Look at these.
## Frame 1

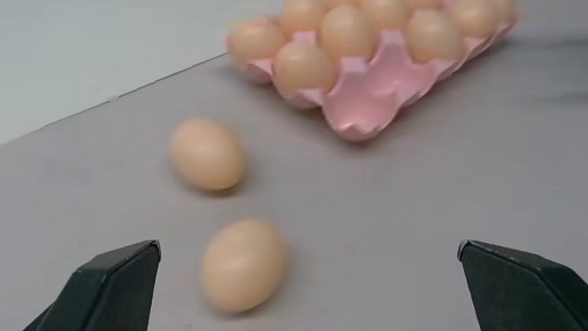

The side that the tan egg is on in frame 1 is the right.
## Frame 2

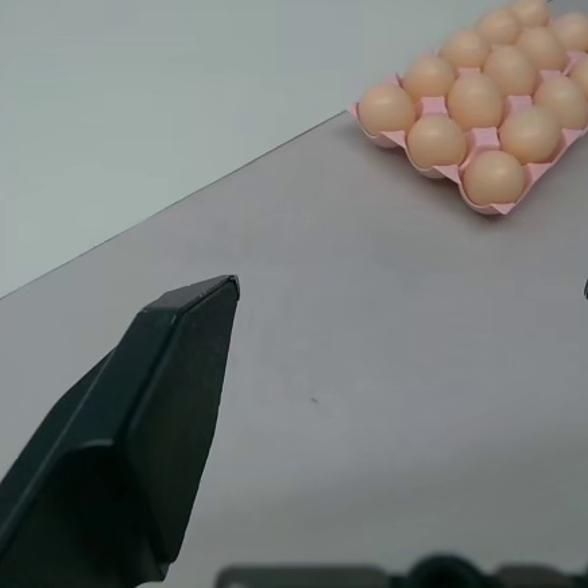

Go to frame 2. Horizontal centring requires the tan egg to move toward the left.
